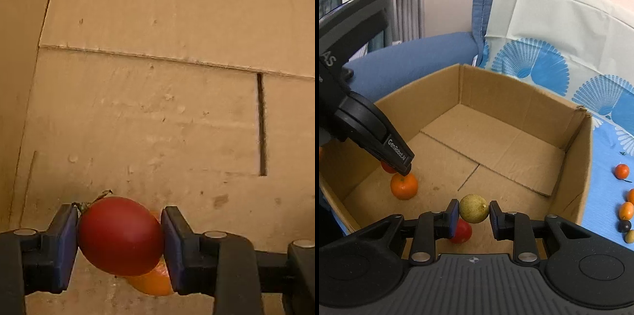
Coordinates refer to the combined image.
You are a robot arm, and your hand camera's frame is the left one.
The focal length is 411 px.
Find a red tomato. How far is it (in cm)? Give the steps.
Pixel: (120, 234)
Edges: (118, 275), (122, 197)
Size in the image = sqrt((122 - 118)^2 + (275 - 197)^2) = 78 px
Actual size: about 2.6 cm
Distance = focal length * actual size / size in the image = 411 * 2.6 / 78 = 13.7 cm
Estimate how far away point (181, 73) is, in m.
0.237
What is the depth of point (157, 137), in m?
0.222
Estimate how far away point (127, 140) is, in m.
0.221
